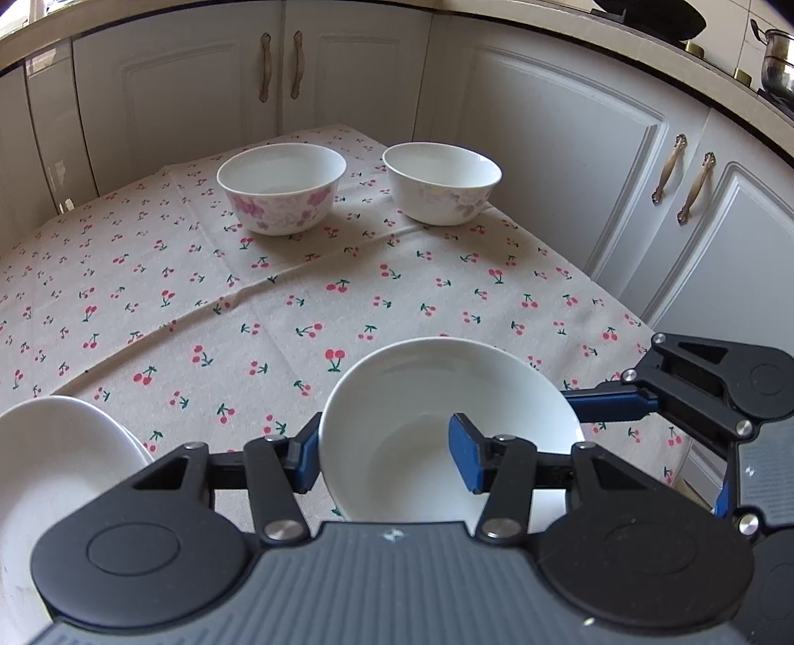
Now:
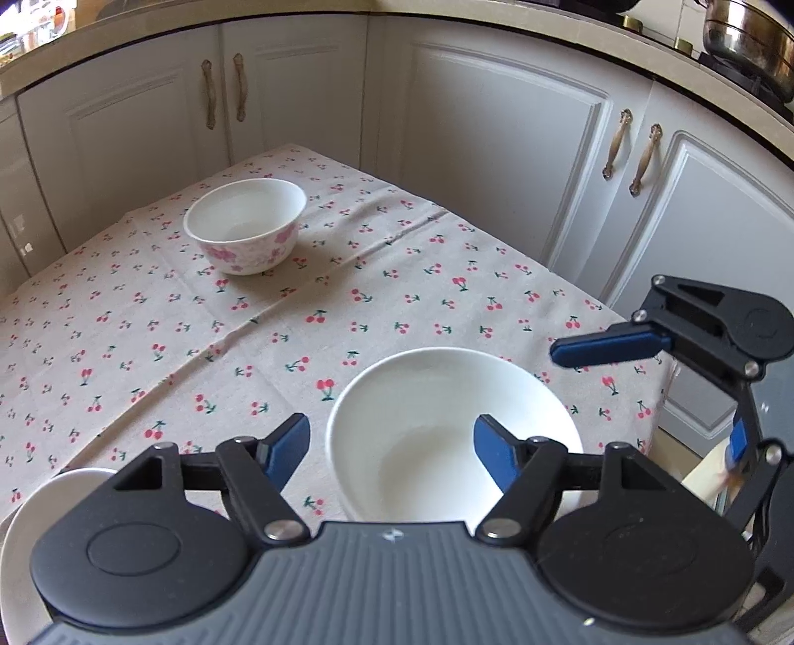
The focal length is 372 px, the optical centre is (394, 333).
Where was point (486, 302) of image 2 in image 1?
[521, 299]
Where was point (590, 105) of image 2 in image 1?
[646, 126]
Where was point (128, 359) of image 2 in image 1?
[135, 301]
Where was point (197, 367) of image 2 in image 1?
[202, 318]
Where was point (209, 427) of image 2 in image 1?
[202, 381]
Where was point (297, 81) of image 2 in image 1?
[356, 68]
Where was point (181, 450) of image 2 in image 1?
[167, 400]
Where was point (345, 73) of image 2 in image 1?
[404, 67]
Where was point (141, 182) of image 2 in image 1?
[186, 144]
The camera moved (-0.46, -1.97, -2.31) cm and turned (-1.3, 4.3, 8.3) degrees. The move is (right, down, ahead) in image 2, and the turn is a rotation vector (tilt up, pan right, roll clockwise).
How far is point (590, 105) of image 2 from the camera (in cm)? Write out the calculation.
Same point in image 1: (646, 126)
Lens distortion: too large to triangulate
Depth by eye ≈ 48.4 cm
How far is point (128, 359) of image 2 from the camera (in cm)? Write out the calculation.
Same point in image 1: (135, 301)
Lens distortion: too large to triangulate
Depth by eye ≈ 23.9 cm
